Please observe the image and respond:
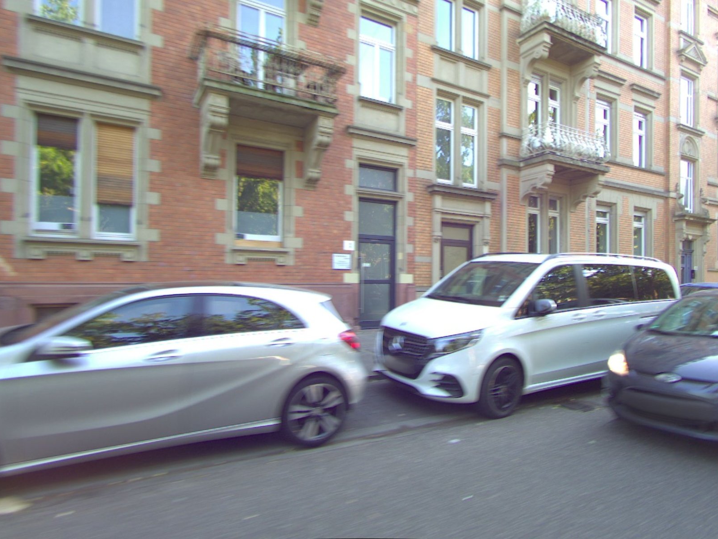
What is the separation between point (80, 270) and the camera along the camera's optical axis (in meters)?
8.01

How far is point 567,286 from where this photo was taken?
5.86m

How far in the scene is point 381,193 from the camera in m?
11.1

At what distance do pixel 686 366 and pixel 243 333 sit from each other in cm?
404

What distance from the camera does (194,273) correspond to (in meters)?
8.92

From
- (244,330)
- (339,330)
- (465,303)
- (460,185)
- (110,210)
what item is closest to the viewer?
(244,330)

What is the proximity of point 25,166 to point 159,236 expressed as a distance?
7.63ft

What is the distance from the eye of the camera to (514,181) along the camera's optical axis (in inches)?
519

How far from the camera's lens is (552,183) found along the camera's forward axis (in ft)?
46.0

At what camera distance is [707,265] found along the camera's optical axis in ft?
62.3

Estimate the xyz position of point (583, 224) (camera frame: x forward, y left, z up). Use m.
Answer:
(14.82, -7.61, 1.45)

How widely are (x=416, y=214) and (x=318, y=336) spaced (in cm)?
796

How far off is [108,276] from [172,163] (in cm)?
238

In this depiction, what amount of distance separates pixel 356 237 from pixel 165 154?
15.0 ft

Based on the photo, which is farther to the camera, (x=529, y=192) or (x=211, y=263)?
(x=529, y=192)

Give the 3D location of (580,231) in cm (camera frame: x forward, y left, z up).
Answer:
(1474, -745, 124)

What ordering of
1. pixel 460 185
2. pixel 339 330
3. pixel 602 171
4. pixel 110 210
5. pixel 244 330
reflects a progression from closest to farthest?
pixel 244 330, pixel 339 330, pixel 110 210, pixel 460 185, pixel 602 171

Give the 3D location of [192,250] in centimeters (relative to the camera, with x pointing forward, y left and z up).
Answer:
(891, 333, 36)

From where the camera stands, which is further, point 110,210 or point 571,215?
point 571,215

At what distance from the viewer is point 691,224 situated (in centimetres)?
1812

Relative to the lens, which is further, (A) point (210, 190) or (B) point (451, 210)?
(B) point (451, 210)

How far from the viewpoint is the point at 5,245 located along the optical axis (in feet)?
24.6

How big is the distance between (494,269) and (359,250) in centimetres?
546
